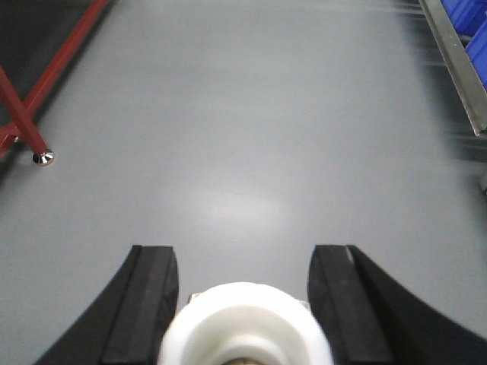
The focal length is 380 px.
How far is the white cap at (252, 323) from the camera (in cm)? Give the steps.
Physical size: about 4.0 cm
Edge pixels: (171, 323), (317, 323)
Size in pixels = 317 - 171 = 146 px
Distance from the camera = focal length * physical size / size in pixels = 380 * 4.0 / 146 = 10.4 cm
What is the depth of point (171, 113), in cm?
167.8
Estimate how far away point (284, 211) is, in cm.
135.9
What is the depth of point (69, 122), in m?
1.63
